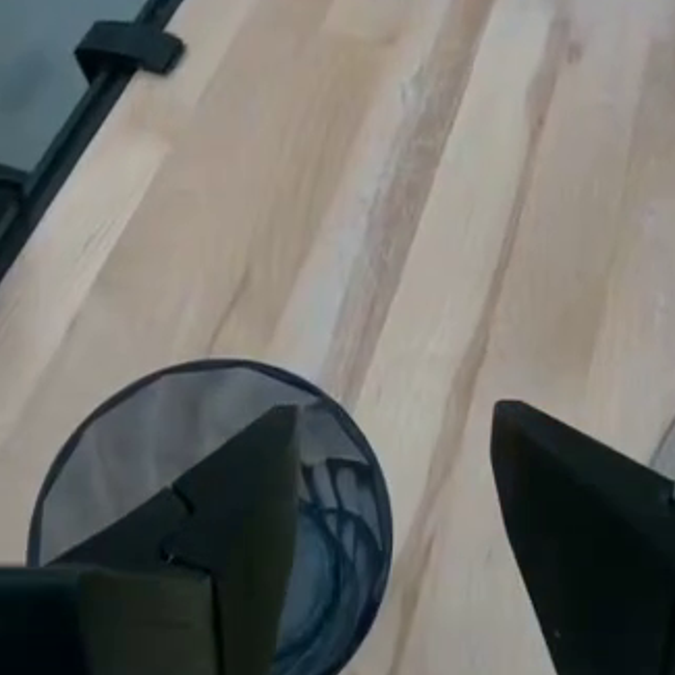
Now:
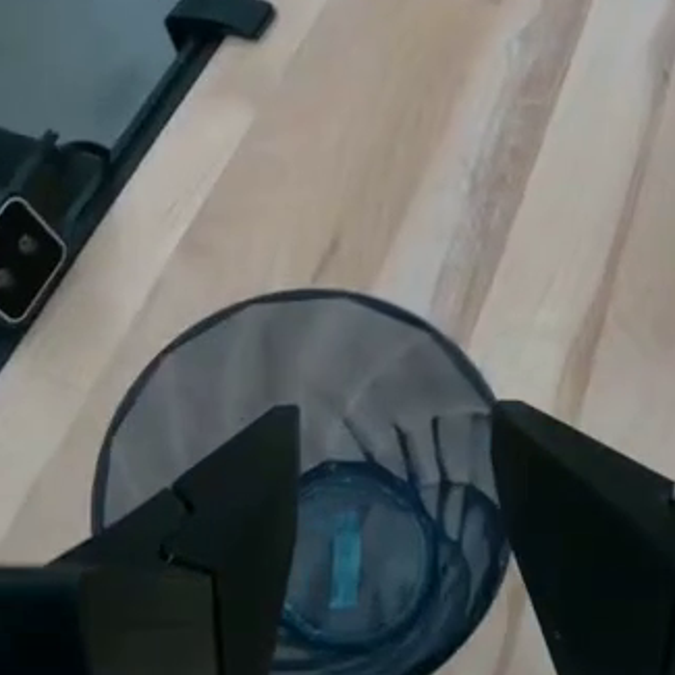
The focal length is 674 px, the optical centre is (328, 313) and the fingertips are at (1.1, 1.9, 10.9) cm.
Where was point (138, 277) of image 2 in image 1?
[55, 313]
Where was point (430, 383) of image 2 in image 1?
[320, 433]
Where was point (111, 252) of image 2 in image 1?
[27, 287]
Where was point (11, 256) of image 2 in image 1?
out of view
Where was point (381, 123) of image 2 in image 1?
[286, 162]
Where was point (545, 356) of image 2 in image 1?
[433, 381]
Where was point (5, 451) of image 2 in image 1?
out of view
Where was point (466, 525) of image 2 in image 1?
[357, 549]
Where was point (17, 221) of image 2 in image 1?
out of view
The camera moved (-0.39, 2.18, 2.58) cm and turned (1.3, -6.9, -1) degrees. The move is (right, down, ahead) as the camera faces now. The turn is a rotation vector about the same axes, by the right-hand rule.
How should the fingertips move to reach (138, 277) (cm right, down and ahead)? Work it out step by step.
In image 1: (55, 313)
Lens distortion: small
Corrected for the turn = (55, 313) rotated by (-1.3, 6.9, 1) degrees = (145, 324)
Disparity in y = 324 − 277 = 47 px
Pixels from centre = 324 − 313 = 11 px
Depth = (focal length × move down − pixels from centre × move ahead) ÷ disparity = (674 × 2.18 − 11 × 2.58) ÷ 47 = (1469.32 − 28.38) ÷ 47 = 1440.94 ÷ 47 = 30.7 cm
Right of the camera = (x − centre x) × depth ÷ focal length = (138 − 328) × 30.7 ÷ 674 = -8.7 cm
Down from the camera = (y − centre y) × depth ÷ focal length = (277 − 313) × 30.7 ÷ 674 = -1.6 cm
From the fingertips = (right, down, depth) − fingertips = (-8.7, -1.6, 30.7) − (1.1, 1.9, 10.9) = (-9.8, -3.5, 19.8) cm
Between the fingers? no
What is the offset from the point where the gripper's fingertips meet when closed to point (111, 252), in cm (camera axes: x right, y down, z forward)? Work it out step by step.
In image 1: (27, 287)
Lens distortion: small
Corrected for the turn = (27, 287) rotated by (-1.3, 6.9, 1) degrees = (120, 299)
Disparity in y = 299 − 252 = 47 px
Pixels from centre = 299 − 313 = -14 px
Depth = (focal length × move down − pixels from centre × move ahead) ÷ disparity = (674 × 2.18 − (-14) × 2.58) ÷ 47 = (1469.32 − (-36.12)) ÷ 47 = 1505.44 ÷ 47 = 32.0 cm
Right of the camera = (x − centre x) × depth ÷ focal length = (111 − 328) × 32.0 ÷ 674 = -10.3 cm
Down from the camera = (y − centre y) × depth ÷ focal length = (252 − 313) × 32.0 ÷ 674 = -2.9 cm
From the fingertips = (right, down, depth) − fingertips = (-10.3, -2.9, 32.0) − (1.1, 1.9, 10.9) = (-11.4, -4.8, 21.1) cm
Between the fingers? no
